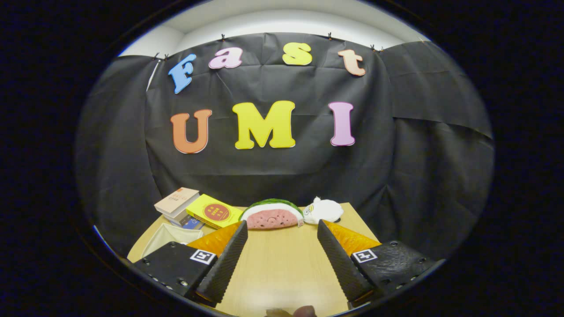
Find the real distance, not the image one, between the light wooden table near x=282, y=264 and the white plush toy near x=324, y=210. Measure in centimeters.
roughly 32.1 cm
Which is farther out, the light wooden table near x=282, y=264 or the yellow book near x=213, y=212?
the yellow book
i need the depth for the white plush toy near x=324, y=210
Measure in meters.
roughly 0.571 m
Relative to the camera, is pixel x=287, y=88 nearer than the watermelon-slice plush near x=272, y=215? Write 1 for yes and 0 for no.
0
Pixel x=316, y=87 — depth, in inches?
roughly 29.3 in
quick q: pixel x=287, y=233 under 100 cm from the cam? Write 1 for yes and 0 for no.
1
